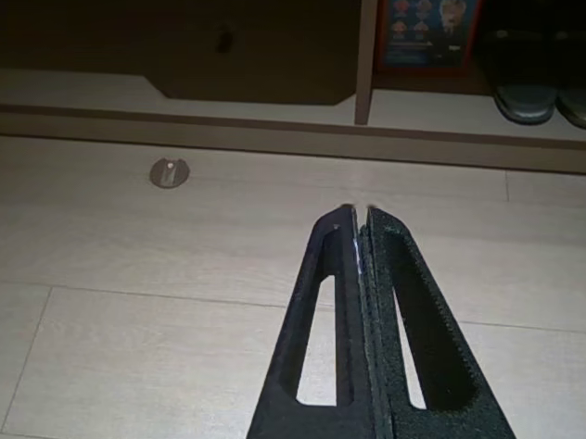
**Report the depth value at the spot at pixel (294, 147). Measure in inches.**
I'd estimate 35.6 inches.

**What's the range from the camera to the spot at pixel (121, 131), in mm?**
It's about 925 millimeters away.

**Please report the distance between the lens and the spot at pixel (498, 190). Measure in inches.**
It's 34.2 inches away.

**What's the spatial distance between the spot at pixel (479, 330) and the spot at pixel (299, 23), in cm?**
I'd say 54.5 centimeters.

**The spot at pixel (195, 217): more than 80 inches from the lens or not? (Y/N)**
N.

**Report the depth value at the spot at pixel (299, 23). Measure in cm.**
96.5 centimeters.

